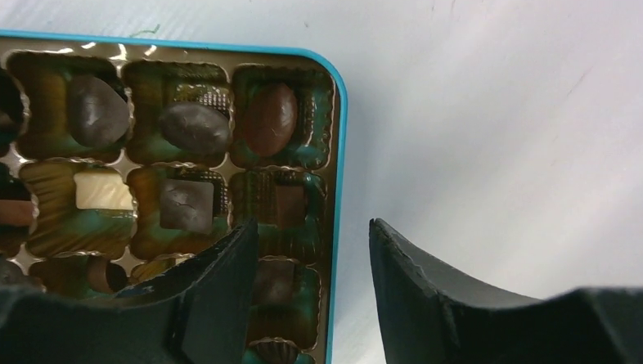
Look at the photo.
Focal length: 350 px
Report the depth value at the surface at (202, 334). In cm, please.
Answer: Looks like 7.6 cm.
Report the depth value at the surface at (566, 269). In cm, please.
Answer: Looks like 22.5 cm.
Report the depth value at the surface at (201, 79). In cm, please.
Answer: Looks like 16.4 cm.
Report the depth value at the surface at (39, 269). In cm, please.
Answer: Looks like 15.0 cm.
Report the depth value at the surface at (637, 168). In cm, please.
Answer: Looks like 21.6 cm.
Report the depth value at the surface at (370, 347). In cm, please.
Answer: Looks like 22.3 cm.
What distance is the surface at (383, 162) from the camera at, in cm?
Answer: 20.3 cm or so.
